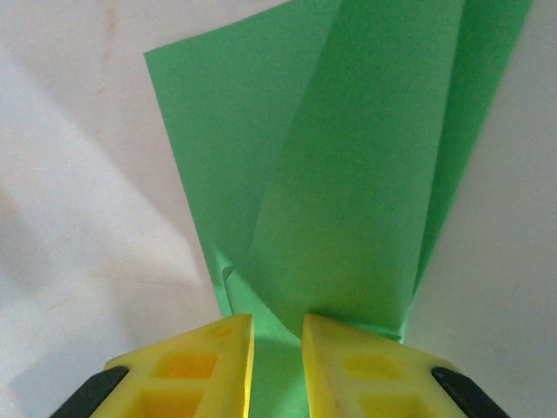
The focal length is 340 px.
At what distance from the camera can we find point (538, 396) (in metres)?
0.072

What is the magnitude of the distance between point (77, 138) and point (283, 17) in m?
0.079

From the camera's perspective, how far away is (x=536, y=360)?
0.069 metres

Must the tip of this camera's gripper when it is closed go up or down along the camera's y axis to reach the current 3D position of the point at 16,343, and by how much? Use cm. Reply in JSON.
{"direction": "down", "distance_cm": 4.2}

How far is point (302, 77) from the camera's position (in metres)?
0.070

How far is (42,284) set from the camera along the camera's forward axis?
15.3 cm

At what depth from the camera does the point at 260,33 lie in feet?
0.232

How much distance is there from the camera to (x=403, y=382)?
0.060 metres

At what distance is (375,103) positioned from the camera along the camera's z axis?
6.7 cm

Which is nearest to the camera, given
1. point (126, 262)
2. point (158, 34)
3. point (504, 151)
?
point (504, 151)

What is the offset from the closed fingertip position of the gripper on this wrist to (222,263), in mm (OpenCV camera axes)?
(-17, -18, 5)

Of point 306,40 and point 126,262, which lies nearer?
point 306,40

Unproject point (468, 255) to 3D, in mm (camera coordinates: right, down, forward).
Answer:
(39, 9, 68)

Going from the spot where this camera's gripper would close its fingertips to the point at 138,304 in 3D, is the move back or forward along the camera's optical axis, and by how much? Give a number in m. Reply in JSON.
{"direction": "forward", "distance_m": 0.031}

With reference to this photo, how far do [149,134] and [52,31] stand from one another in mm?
43

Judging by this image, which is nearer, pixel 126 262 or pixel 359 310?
pixel 359 310

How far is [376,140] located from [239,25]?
3.8 centimetres

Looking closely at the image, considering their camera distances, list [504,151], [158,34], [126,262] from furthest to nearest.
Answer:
[126,262]
[158,34]
[504,151]

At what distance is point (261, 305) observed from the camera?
0.097 metres

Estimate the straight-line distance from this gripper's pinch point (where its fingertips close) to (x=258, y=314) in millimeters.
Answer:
9

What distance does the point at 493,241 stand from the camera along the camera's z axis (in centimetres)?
6.6

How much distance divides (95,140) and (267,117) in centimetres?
6.2

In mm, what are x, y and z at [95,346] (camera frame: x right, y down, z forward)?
(-81, 61, 150)

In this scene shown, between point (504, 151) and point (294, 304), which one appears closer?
point (504, 151)

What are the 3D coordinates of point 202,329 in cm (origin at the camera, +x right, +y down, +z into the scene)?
(-1.8, 2.9, 8.1)

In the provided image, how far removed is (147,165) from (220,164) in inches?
1.04

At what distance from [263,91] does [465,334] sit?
6.9 centimetres
